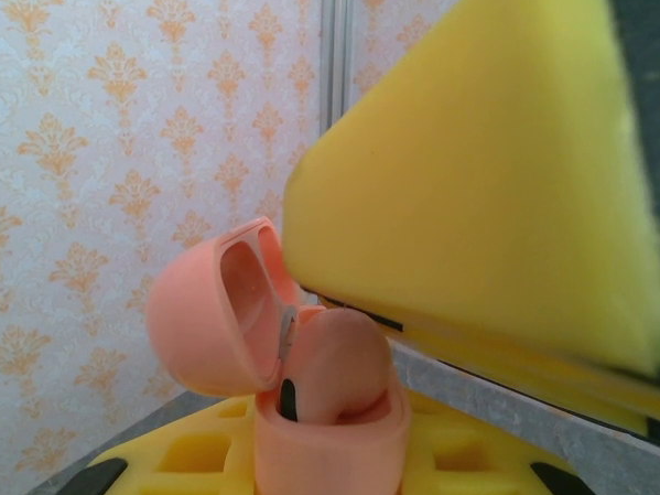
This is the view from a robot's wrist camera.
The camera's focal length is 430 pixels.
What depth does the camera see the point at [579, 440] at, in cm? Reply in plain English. The point at [579, 440] has a depth from the camera of 53.2 cm.
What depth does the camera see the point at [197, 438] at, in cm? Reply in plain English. The point at [197, 438] has a depth from the camera of 6.8 cm.
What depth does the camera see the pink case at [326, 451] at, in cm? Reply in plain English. The pink case at [326, 451] has a depth from the camera of 5.0 cm.
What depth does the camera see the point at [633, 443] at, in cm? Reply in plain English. The point at [633, 443] has a depth from the camera of 53.2 cm.
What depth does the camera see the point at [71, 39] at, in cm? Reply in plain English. The point at [71, 39] has a depth from the camera of 38.3 cm.
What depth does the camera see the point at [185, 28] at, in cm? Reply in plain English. The point at [185, 28] has a depth from the camera of 47.1 cm.
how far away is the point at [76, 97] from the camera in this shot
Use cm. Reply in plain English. The distance from the camera to the point at [76, 97] is 39.7 cm.
